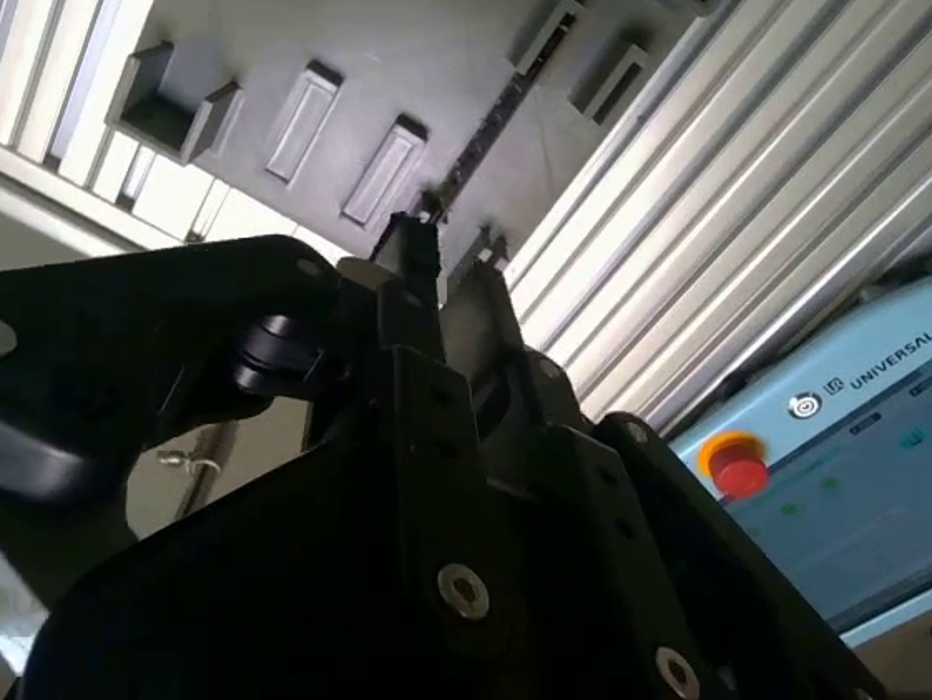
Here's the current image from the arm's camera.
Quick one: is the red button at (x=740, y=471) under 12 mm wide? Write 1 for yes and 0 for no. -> 0
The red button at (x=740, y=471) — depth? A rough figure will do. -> about 0.35 m
